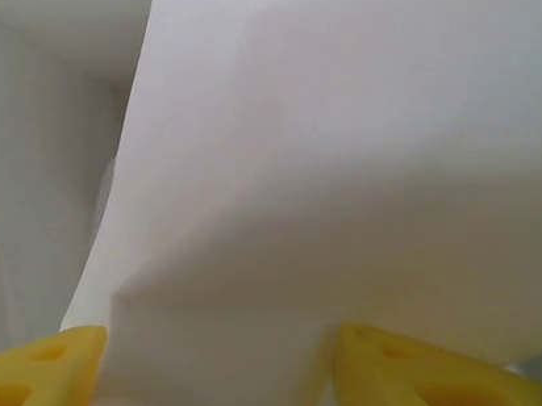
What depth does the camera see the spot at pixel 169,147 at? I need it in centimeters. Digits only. 10
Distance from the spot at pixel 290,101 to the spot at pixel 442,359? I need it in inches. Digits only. 2
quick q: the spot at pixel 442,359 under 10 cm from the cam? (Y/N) Y
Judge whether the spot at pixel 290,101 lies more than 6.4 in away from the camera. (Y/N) N
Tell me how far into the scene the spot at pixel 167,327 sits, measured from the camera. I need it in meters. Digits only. 0.09
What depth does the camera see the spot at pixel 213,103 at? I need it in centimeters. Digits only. 9
